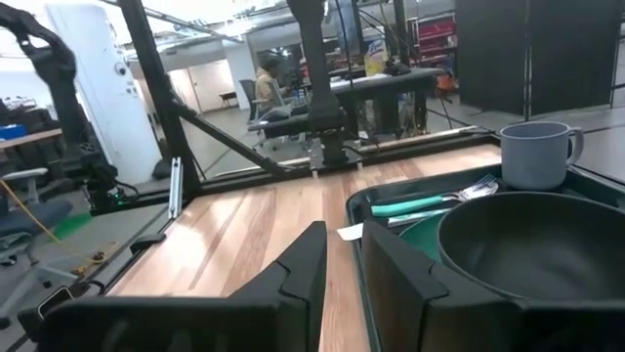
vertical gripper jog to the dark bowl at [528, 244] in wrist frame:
Down 111 mm
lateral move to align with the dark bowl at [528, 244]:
Right 198 mm
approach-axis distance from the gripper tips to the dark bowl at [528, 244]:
168 mm
